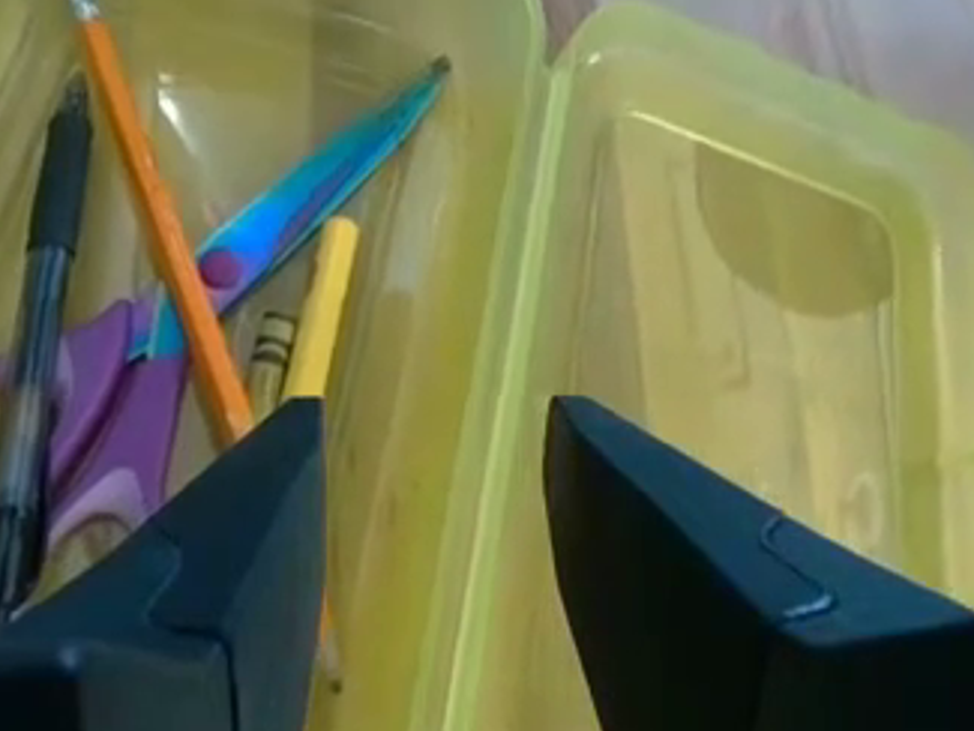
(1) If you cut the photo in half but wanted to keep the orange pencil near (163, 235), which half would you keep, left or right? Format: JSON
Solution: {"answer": "left"}
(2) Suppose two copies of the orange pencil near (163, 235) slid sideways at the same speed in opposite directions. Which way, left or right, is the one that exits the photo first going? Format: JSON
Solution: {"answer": "left"}
